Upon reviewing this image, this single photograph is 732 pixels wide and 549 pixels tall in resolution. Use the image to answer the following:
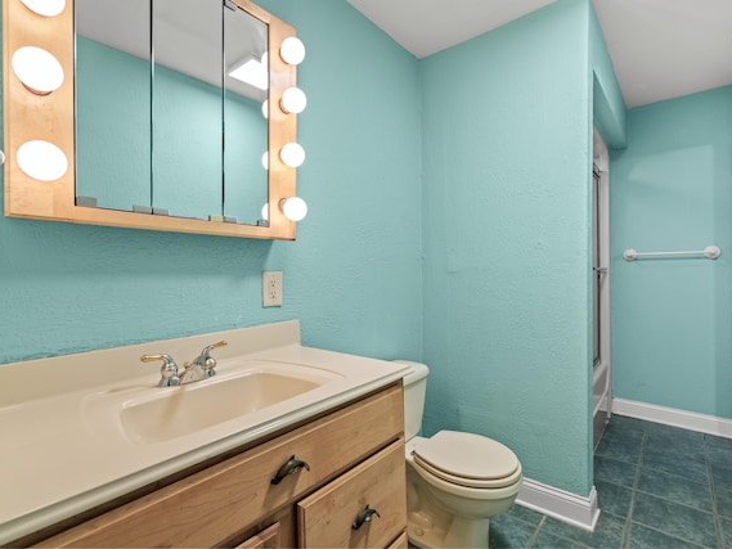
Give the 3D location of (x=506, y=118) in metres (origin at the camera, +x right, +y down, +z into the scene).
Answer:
(0.70, -0.78, 1.93)

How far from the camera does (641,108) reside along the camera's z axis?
116 inches

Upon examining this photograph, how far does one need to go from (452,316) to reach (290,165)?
1212 mm

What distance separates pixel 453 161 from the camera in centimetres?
211

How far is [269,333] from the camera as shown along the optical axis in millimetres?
1384

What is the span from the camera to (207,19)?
4.03 ft

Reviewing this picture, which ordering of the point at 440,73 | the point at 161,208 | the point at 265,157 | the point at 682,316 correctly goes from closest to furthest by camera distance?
the point at 161,208 < the point at 265,157 < the point at 440,73 < the point at 682,316

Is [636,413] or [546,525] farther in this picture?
[636,413]

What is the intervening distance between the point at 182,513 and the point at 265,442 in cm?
18

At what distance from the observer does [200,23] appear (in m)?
1.21

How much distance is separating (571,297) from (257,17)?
1.69m

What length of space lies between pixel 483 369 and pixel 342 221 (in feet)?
3.46

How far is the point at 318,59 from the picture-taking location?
1.62 metres

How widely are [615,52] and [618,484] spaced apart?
93.7 inches

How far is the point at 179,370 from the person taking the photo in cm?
107

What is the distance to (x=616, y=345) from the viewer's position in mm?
3053

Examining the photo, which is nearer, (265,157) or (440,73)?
(265,157)

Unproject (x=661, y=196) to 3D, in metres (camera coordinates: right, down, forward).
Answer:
(2.18, -0.58, 2.85)

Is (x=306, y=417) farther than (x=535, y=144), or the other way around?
(x=535, y=144)

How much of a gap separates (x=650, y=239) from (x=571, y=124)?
1.73 meters

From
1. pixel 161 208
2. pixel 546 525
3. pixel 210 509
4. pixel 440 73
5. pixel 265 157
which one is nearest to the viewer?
pixel 210 509

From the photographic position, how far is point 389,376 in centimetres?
109

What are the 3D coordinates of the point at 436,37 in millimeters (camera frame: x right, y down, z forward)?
(373, -1249, 2035)
